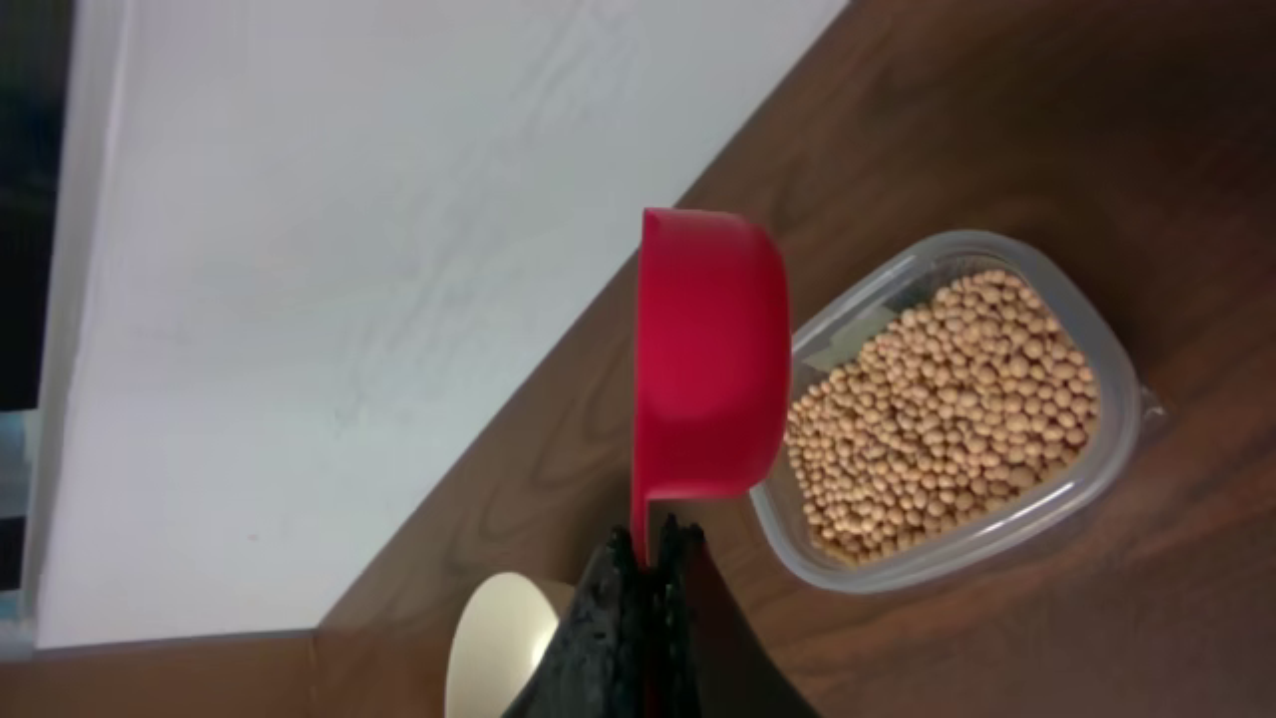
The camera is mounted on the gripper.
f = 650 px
**Question:** From end to end, how long is the glossy red scoop @ (710, 361)?
A) 4.4cm
B) 8.8cm
**Answer:** A) 4.4cm

**Question:** How wide does the hand have to open to take the glossy red scoop @ (710, 361)?
A) 4.5cm
B) 2.3cm
**Answer:** B) 2.3cm

**Question:** In this picture, how far from the camera is the white bowl @ (515, 607)?
A) 118.1cm
B) 44.4cm
C) 72.4cm
**Answer:** B) 44.4cm

**Question:** Give me the range from the camera to the glossy red scoop @ (710, 361).
A) 9.2cm
B) 4.8cm
**Answer:** A) 9.2cm

**Question:** Estimate the true distance between the white bowl @ (515, 607) and the glossy red scoop @ (710, 361).
A) 25.3cm
B) 40.3cm
**Answer:** B) 40.3cm

